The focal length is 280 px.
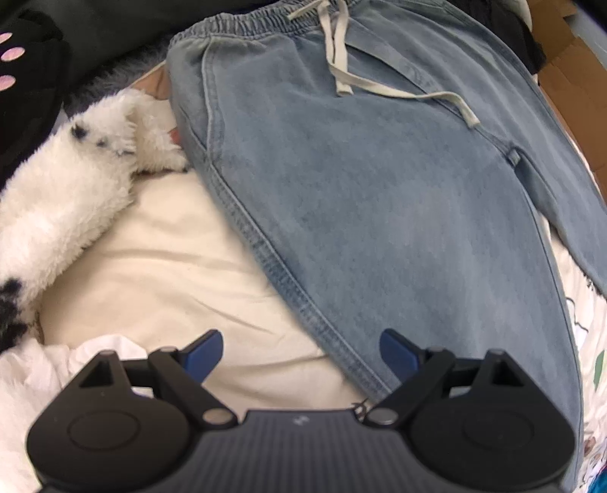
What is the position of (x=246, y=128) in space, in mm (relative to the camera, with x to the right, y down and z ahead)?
(-42, -101, 191)

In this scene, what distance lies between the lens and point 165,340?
0.543 ft

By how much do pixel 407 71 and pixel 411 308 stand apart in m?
0.252

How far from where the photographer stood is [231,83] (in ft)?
0.647

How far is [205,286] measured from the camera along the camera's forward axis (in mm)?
178

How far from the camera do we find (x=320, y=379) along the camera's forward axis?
0.586ft

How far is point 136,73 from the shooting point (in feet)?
0.689

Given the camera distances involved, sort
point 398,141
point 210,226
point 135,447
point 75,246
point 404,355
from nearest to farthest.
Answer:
point 135,447 → point 404,355 → point 75,246 → point 210,226 → point 398,141

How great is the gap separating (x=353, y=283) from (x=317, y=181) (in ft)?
0.261

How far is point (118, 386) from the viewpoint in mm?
62

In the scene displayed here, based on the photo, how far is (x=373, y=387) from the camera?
17.8 centimetres

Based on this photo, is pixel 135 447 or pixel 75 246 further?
pixel 75 246

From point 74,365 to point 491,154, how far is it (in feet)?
1.330

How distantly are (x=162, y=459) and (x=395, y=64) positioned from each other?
0.348 metres

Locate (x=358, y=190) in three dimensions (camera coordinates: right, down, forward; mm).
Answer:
(43, -55, 205)

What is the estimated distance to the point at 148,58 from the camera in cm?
21.5

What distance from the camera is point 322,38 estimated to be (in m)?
0.233

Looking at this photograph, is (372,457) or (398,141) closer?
(372,457)

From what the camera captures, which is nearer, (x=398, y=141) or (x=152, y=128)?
(x=152, y=128)

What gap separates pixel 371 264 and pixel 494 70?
1.217ft

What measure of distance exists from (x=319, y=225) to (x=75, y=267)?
18.3 cm

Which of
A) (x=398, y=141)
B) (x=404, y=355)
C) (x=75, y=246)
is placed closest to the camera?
(x=404, y=355)

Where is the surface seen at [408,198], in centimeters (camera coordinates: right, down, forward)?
(8.6, -5.1, 20.9)
